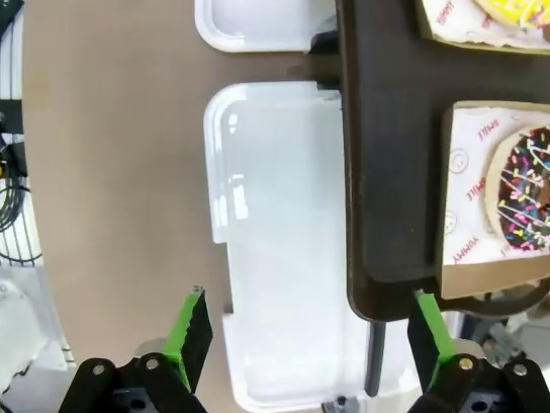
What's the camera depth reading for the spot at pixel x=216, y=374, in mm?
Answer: 510
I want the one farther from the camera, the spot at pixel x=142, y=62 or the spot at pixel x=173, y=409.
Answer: spot at pixel x=142, y=62
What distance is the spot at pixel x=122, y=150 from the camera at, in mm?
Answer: 418
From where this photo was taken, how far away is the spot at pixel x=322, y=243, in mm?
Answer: 461
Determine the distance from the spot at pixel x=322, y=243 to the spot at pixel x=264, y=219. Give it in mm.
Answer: 80
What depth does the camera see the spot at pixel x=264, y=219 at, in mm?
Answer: 447
